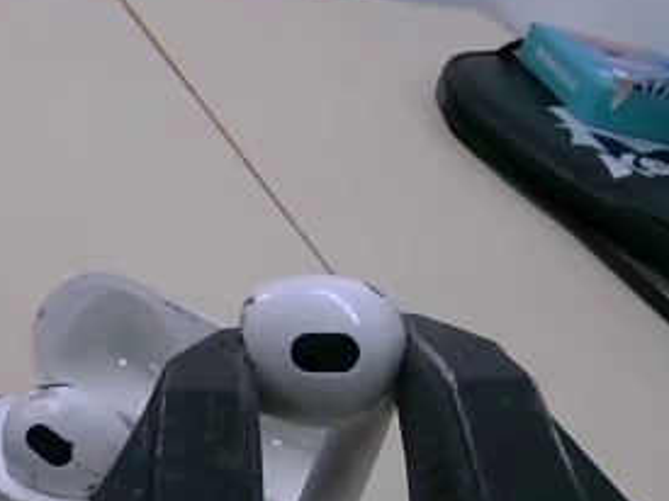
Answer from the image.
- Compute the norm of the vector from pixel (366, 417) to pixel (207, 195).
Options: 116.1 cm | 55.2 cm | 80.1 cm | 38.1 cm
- 38.1 cm
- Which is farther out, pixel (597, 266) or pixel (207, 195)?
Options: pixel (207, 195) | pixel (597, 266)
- pixel (597, 266)
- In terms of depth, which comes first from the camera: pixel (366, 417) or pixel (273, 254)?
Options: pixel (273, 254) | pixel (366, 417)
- pixel (366, 417)
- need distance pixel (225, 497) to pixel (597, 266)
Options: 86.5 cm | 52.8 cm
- 52.8 cm
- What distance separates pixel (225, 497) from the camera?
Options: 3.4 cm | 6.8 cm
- 6.8 cm
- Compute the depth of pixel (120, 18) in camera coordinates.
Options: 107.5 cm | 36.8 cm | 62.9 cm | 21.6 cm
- 62.9 cm
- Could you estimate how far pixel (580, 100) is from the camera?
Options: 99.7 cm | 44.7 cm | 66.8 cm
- 66.8 cm
